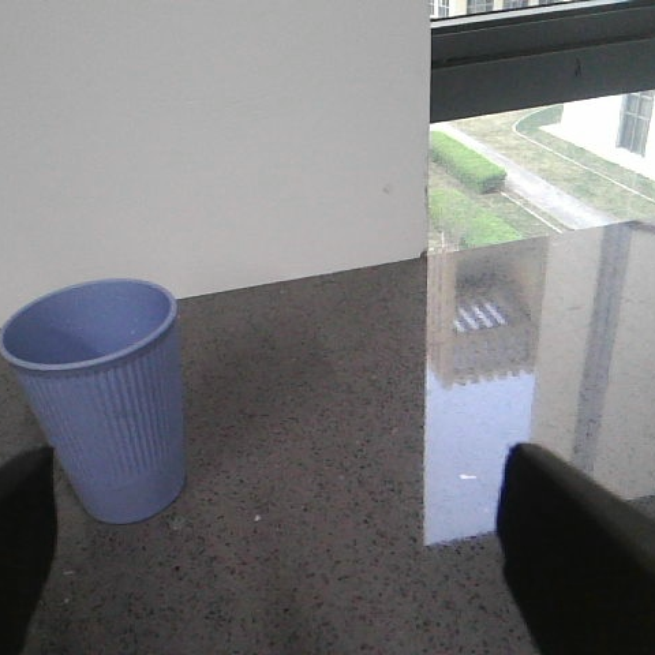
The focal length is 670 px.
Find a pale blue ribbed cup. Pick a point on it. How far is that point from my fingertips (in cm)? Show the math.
Where the fingertips would meet: at (288, 494), depth ≈ 11.7 cm
Pale blue ribbed cup: at (90, 348), depth ≈ 35.1 cm
Forward = object depth - fingertip depth = 35.1 - 11.7 = 23.4 cm
Right of the fingertips ≈ -10.3 cm
Down from the fingertips ≈ -1.3 cm
Distance = √(forward² + right² + down²) = √(23.4² + (-10.3)² + (-1.3)²) = 25.6 cm
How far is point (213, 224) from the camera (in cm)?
53.0
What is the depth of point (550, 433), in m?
0.38
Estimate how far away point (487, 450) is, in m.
0.37
